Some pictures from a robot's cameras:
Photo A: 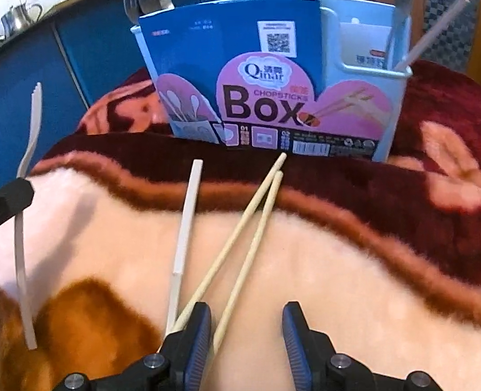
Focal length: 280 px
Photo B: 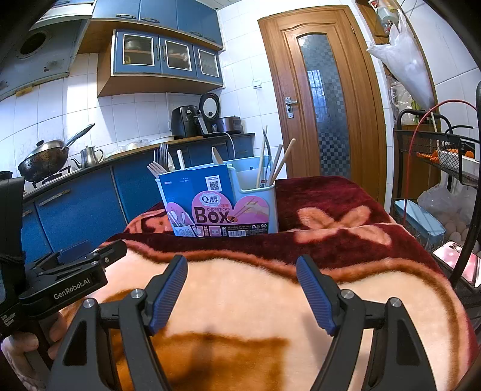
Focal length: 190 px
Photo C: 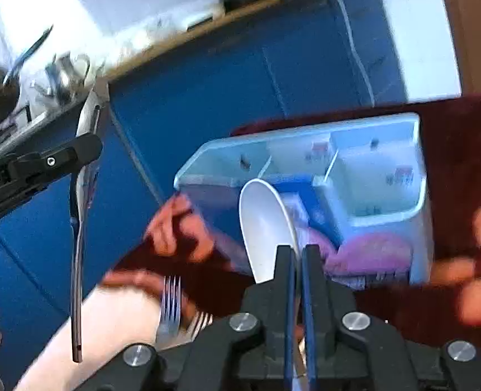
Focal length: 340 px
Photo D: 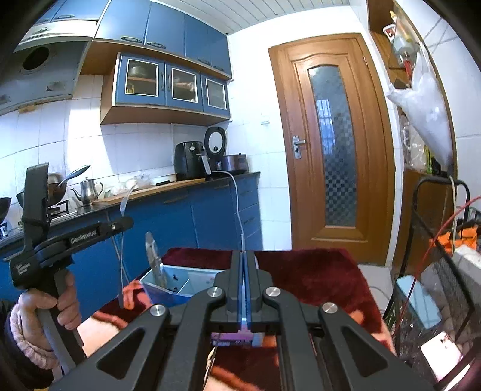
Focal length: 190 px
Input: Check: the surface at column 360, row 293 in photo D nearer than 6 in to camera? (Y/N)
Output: N
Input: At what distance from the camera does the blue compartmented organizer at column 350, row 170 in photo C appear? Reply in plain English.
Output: The camera sees the blue compartmented organizer at column 350, row 170 in photo C at a depth of 10.0 in.
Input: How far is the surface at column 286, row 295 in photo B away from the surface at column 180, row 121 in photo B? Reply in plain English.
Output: The direct distance between the surface at column 286, row 295 in photo B and the surface at column 180, row 121 in photo B works out to 52.4 in.
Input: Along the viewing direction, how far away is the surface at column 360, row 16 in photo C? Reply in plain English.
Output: The surface at column 360, row 16 in photo C sits 46.1 in from the camera.
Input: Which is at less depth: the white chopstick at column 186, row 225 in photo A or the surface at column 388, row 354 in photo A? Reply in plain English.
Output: From the camera's viewpoint, the closer of the white chopstick at column 186, row 225 in photo A and the surface at column 388, row 354 in photo A is the surface at column 388, row 354 in photo A.
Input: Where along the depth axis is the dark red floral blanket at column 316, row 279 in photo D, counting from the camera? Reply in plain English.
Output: The distance between the lens and the dark red floral blanket at column 316, row 279 in photo D is 14.3 in.
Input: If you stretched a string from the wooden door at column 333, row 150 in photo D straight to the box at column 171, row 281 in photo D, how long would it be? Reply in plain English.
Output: The actual distance between the wooden door at column 333, row 150 in photo D and the box at column 171, row 281 in photo D is close to 52.2 in.
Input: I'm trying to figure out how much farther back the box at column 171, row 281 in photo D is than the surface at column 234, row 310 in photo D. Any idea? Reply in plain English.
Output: The difference in camera distance, the box at column 171, row 281 in photo D minus the surface at column 234, row 310 in photo D, is 9.0 in.
